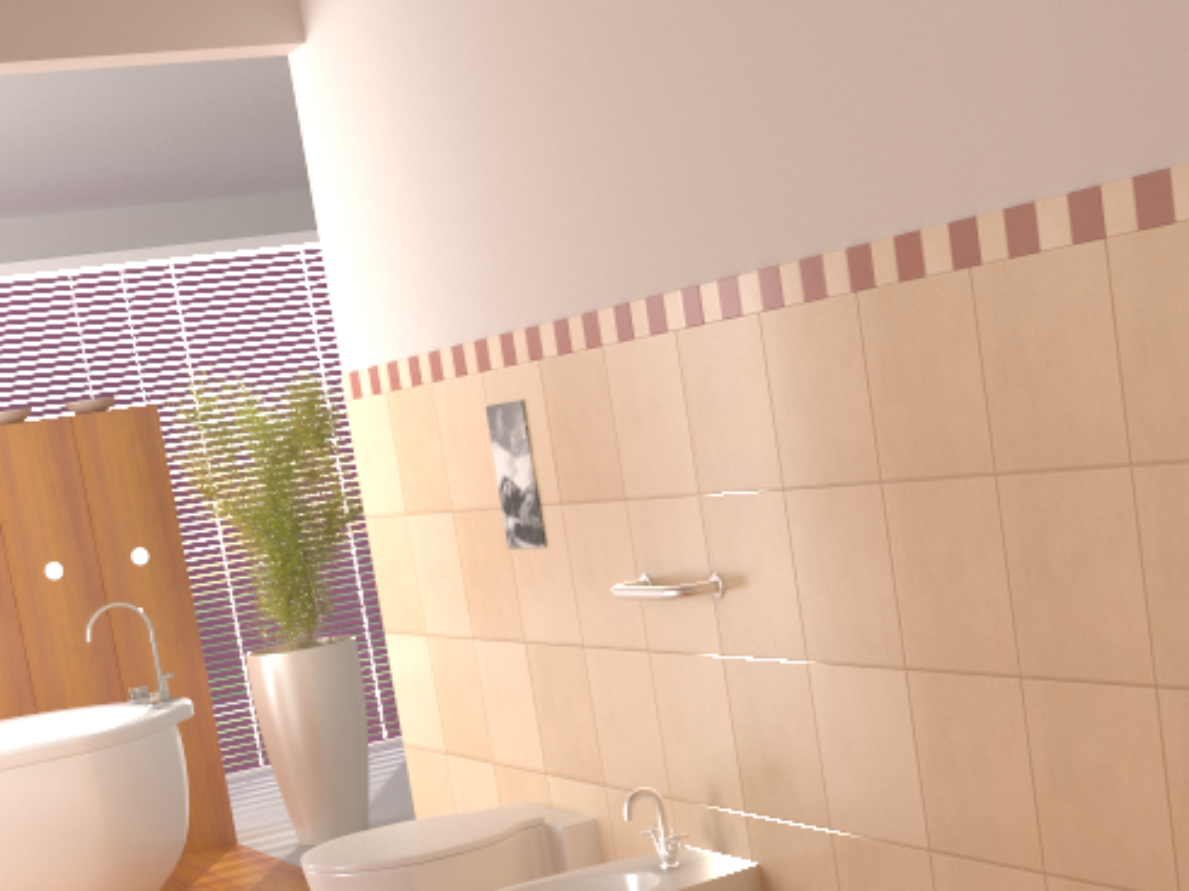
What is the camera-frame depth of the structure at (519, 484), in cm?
411.7
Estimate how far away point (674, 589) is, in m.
3.576
